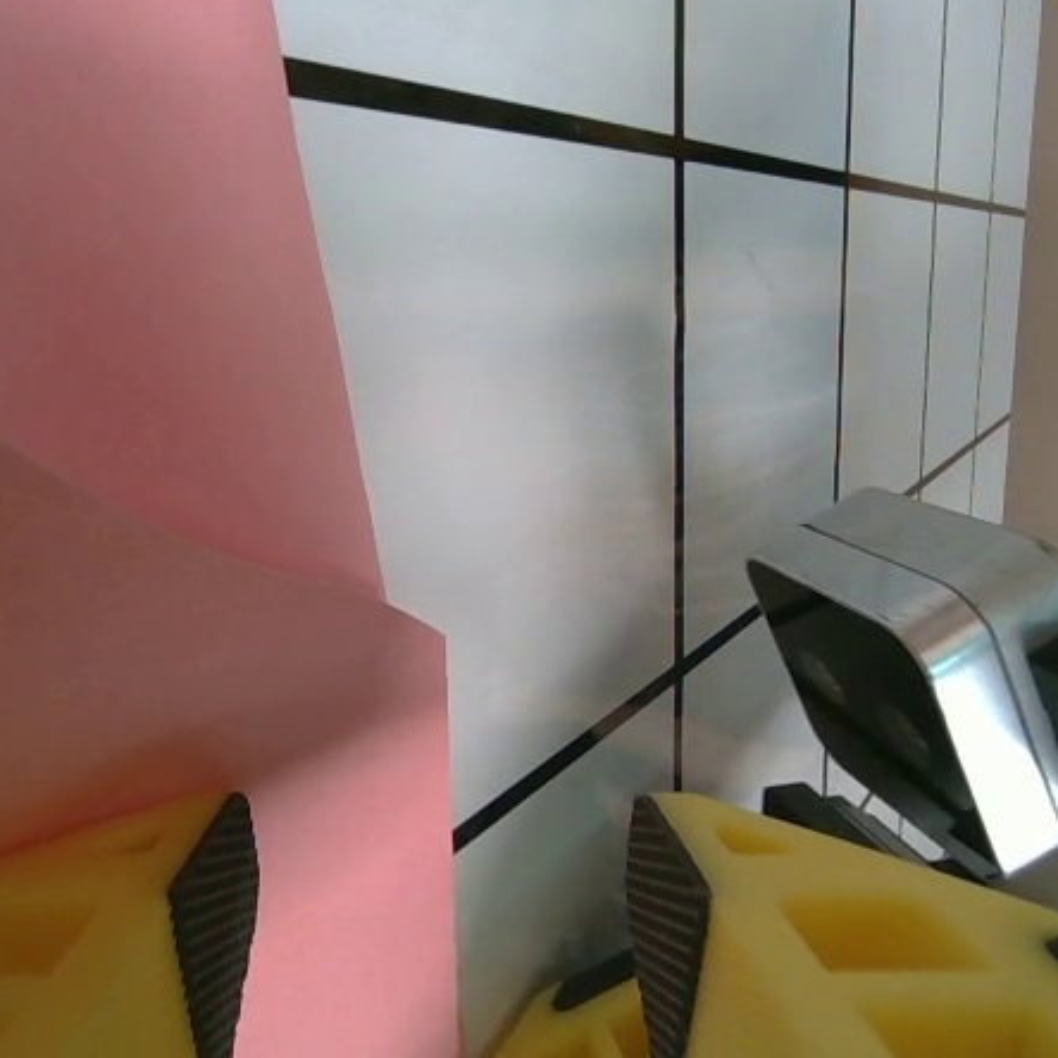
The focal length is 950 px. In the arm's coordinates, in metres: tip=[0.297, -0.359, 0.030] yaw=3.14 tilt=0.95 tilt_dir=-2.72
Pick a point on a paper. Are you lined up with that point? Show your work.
Paper: pixel (20, 503)
Going straight down, the gripper lands at: (299, 782)
Error right in the picture ≈ -0.030 m
Error up in the picture ≈ 0.035 m
Picture right, in the arm's axes = (cos(yaw), sin(yaw)) = (cos(3.14), sin(3.14)) = (-1.000, 0.002)
Picture up, in the arm's axes = (-sin(yaw), cos(yaw)) = (-0.002, -1.000)
Move = error right × picture right + error up × picture up = -0.030 × (-1.000, 0.002) + 0.035 × (-0.002, -1.000) = (0.030, -0.035) m
Target = tip + move = (0.297, -0.359) + (0.030, -0.035) = (0.327, -0.394) m
Length of the move = √(0.030² + (-0.035)²) = 0.046 m
Lined up (within 0.02 m)? 0.046 ≥ 0.02, so no
